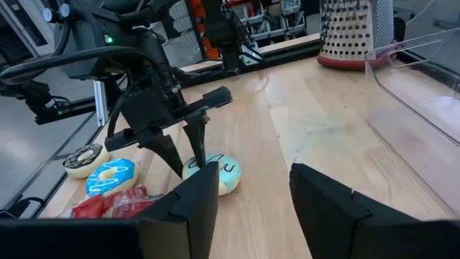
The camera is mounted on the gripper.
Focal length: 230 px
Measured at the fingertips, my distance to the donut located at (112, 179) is 33 cm.
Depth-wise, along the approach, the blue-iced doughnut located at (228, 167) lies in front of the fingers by 19 cm.
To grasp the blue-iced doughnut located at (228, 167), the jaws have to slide left.
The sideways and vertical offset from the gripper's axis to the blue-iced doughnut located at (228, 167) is 1 cm left and 11 cm down.
